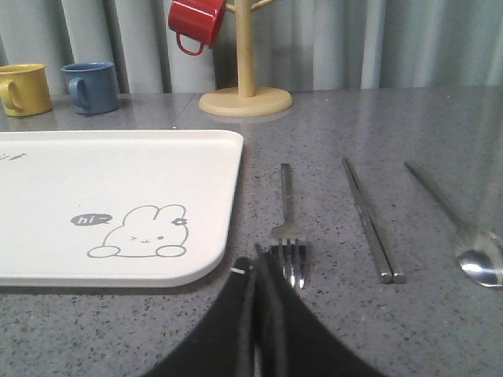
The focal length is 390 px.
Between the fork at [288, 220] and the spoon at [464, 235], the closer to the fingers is the fork.
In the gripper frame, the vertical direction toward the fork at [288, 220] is down.
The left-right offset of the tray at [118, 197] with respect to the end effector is 0.118 m to the left.
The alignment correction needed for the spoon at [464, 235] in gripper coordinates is 0.147 m to the right and 0.061 m down.
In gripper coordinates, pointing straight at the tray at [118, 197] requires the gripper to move down.
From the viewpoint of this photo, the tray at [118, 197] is 0.337 m away.
